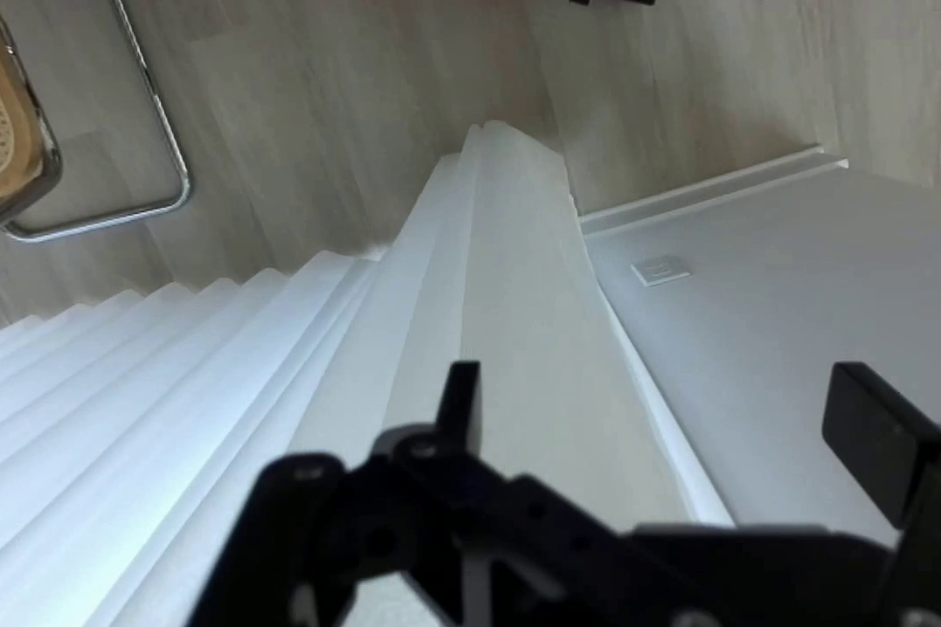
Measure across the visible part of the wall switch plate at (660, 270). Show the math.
Physical size ≈ 7.6 cm
Edge pixels: (638, 276), (682, 263)
Size in pixels = √((682 − 638)² + (276 − 263)²) = 46 px
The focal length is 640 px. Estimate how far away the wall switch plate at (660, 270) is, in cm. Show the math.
Depth = focal length × physical size ÷ size in pixels = 640 × 7.6 ÷ 46 = 105.7 cm
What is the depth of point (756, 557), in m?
0.09
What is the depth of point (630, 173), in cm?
148.3
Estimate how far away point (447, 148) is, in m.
1.43
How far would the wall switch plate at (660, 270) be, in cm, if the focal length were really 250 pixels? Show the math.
Depth = focal length × physical size ÷ size in pixels = 250 × 7.6 ÷ 46 = 41.3 cm
